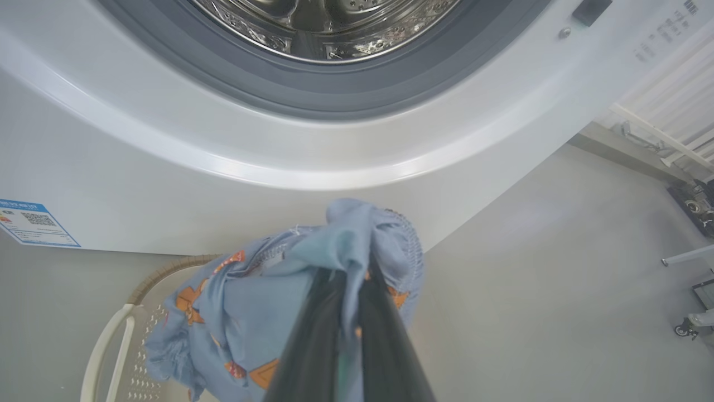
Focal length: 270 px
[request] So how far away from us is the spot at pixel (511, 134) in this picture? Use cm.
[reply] 27.0 centimetres
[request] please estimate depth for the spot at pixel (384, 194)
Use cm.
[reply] 32.3 centimetres
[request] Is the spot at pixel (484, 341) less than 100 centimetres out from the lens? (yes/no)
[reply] yes
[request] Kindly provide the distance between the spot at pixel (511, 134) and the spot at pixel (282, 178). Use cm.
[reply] 24.0 centimetres
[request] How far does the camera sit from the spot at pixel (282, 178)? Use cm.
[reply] 29.2 centimetres
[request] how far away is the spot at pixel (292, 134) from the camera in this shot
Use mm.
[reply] 258 millimetres
